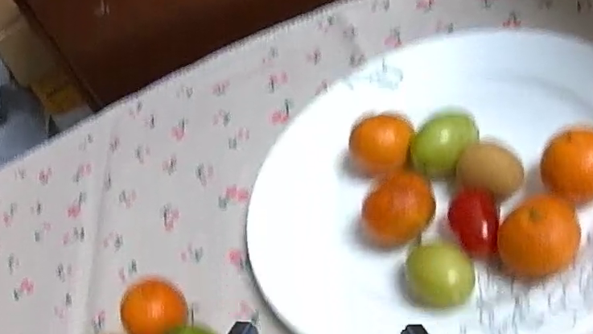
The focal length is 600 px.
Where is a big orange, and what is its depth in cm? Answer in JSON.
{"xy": [539, 238], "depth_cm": 20.7}
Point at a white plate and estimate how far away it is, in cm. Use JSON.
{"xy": [525, 85], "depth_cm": 29.5}
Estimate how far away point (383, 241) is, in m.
0.249
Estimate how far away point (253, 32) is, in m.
0.474
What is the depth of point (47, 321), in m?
0.315
